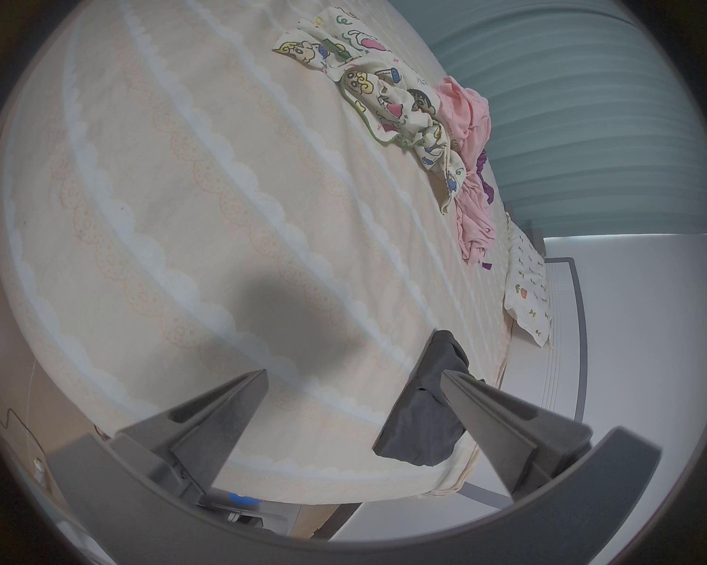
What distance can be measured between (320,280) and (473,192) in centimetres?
37.0

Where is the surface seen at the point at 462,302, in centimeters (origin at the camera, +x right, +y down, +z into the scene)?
(22.2, 4.1, 35.5)

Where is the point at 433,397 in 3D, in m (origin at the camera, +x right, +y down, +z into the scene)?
(0.110, 0.157, 0.226)

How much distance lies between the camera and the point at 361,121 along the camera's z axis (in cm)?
18.4

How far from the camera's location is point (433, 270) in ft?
0.90

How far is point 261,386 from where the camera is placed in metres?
0.09

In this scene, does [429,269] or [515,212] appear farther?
[515,212]

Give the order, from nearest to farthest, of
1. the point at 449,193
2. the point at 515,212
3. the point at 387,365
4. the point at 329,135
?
the point at 329,135 < the point at 387,365 < the point at 449,193 < the point at 515,212

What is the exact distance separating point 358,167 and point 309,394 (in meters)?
0.22

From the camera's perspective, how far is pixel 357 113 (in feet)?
0.59

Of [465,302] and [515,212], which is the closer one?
[465,302]

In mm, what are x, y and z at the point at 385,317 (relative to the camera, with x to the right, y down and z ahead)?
(35, 38, 203)

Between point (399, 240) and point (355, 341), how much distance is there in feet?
0.41

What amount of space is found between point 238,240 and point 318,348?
100 mm

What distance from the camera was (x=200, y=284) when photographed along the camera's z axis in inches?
3.74

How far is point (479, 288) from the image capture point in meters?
0.45

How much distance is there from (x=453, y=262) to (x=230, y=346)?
0.35 m

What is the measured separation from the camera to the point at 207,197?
0.314ft

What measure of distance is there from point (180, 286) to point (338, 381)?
0.466 feet

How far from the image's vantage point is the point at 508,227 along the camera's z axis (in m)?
0.93

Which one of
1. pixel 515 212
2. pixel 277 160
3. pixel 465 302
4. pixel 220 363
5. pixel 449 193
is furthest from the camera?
pixel 515 212

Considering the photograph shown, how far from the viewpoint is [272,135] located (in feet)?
0.40
